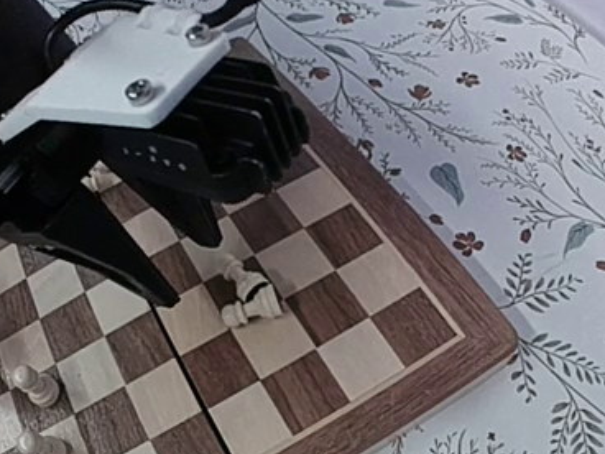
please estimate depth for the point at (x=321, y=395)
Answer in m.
0.240 m
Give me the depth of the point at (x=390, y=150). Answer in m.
0.353 m
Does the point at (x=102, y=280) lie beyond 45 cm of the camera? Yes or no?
No
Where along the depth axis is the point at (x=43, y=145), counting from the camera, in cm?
16.8 cm
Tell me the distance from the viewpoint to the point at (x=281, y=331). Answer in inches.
10.2 in
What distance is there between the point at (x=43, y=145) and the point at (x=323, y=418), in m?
0.159 m
